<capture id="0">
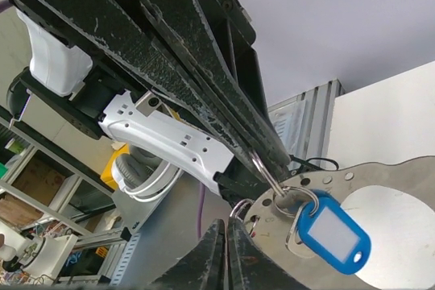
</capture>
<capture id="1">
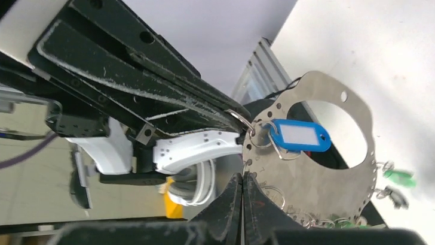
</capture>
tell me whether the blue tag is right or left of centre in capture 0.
right
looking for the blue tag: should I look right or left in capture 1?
right
